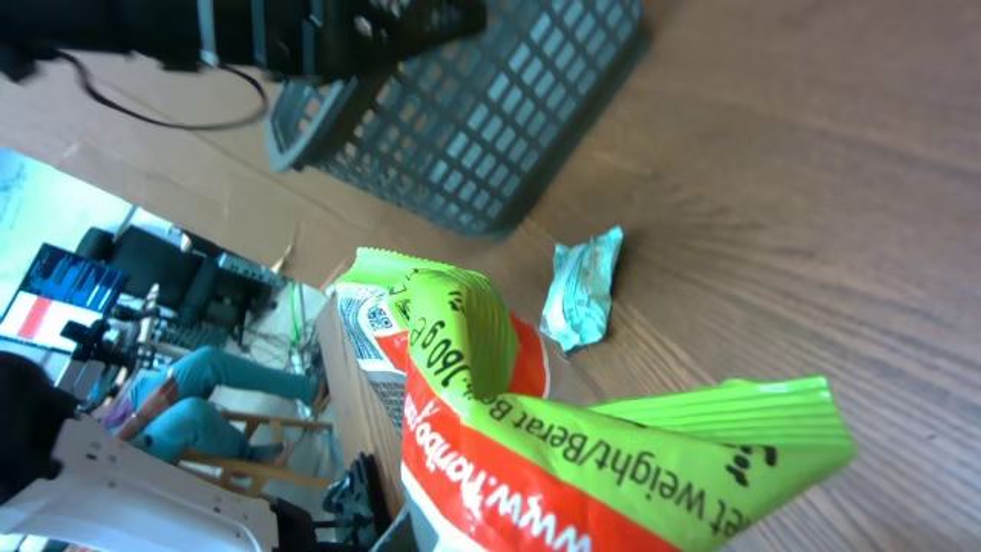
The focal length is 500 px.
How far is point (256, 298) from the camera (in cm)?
398.5
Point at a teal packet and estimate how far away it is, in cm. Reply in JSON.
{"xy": [580, 301], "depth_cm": 45.1}
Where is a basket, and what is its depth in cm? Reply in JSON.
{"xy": [448, 132], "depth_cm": 51.2}
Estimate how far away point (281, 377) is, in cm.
244.4
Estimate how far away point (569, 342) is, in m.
0.466
